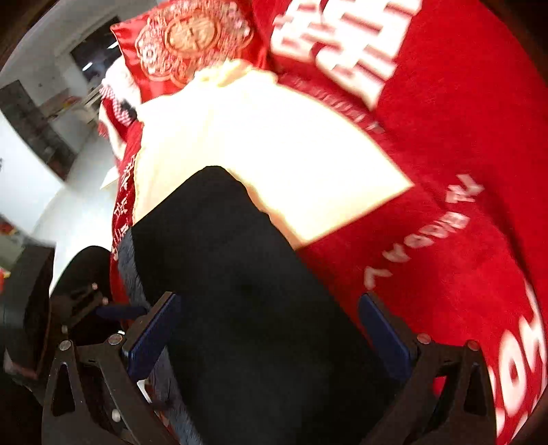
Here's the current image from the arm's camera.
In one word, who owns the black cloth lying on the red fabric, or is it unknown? Unknown
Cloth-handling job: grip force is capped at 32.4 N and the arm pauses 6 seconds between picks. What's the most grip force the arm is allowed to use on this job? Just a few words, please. 32.4 N
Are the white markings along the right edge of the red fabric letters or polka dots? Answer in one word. Letters
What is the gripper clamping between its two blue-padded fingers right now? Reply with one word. Nothing
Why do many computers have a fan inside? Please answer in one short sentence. The fan moves air to keep the parts from overheating.
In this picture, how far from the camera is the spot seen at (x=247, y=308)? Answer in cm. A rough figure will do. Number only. 15
